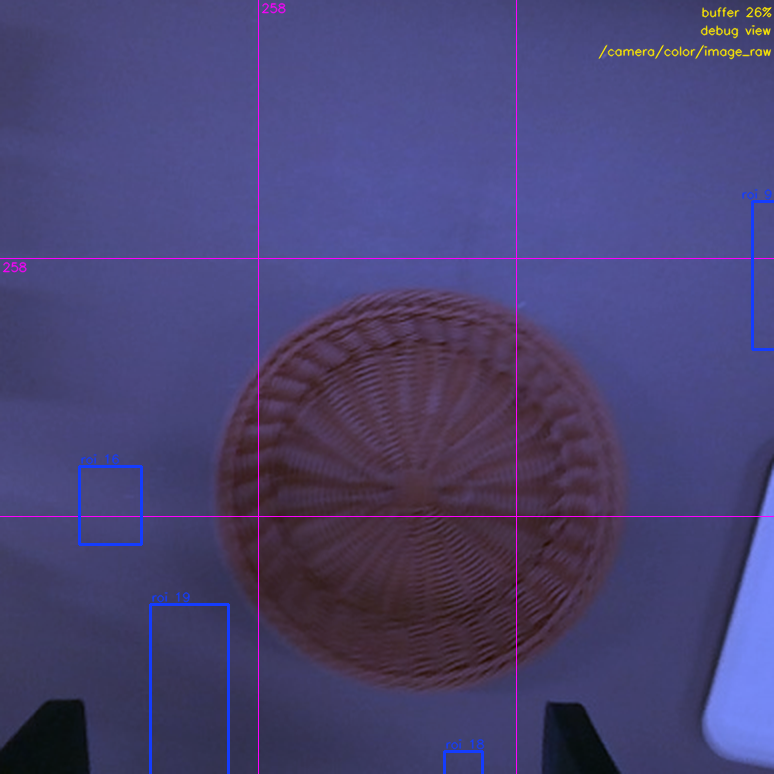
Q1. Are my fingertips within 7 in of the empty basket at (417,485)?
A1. no

